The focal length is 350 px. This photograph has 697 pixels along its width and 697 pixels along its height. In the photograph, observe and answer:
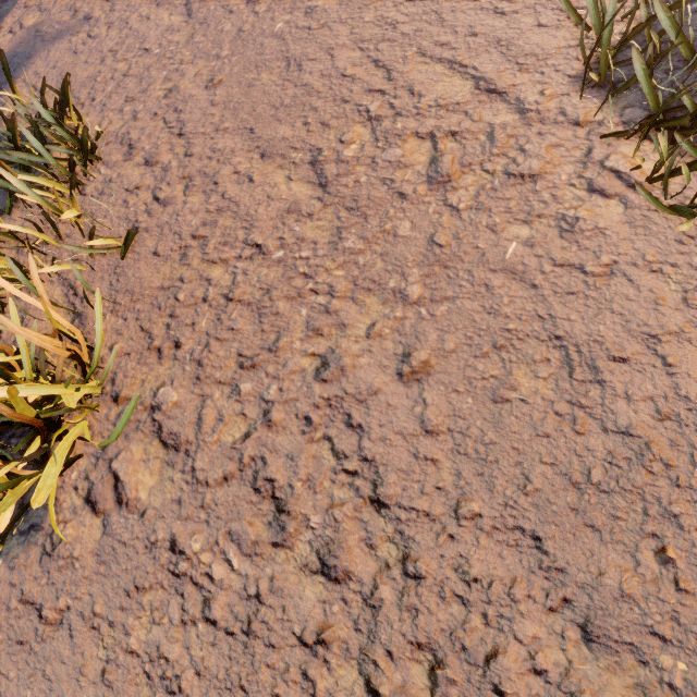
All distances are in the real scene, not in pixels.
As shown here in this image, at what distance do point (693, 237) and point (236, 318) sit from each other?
12.4 ft

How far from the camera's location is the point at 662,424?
7.61 feet

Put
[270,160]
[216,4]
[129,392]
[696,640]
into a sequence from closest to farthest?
[696,640]
[129,392]
[270,160]
[216,4]

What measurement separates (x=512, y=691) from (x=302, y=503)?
1705 millimetres

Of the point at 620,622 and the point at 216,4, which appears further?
the point at 216,4

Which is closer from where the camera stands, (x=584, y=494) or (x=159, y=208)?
(x=584, y=494)

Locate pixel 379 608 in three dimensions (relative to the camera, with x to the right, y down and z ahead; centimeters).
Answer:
(21, 176, 236)

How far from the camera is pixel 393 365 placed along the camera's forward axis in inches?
110

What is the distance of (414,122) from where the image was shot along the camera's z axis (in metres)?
3.78

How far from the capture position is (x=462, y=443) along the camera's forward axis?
2.52 m

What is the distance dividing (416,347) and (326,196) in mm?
1932

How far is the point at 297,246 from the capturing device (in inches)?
135

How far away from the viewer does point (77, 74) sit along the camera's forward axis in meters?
5.87

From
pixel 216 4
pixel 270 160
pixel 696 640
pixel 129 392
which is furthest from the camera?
pixel 216 4

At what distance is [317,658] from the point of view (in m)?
2.36

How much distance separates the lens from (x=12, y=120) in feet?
14.4

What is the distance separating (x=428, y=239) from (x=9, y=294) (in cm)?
474

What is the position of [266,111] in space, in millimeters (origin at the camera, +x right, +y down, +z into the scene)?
(-1036, -2984, 4391)

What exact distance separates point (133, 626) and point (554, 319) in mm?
3915

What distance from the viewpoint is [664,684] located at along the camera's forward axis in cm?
200

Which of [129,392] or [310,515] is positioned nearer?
[310,515]

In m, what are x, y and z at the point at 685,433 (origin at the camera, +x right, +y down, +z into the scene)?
(2.20, 0.56, 2.27)

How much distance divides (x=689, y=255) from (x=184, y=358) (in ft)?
13.8
